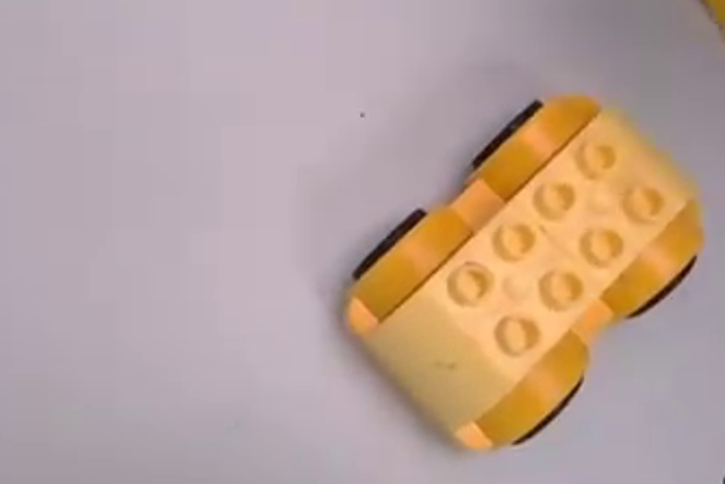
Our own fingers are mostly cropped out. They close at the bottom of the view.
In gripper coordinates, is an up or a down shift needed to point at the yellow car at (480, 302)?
down
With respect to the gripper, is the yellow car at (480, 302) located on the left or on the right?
right
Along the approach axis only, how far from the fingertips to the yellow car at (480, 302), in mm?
95 mm
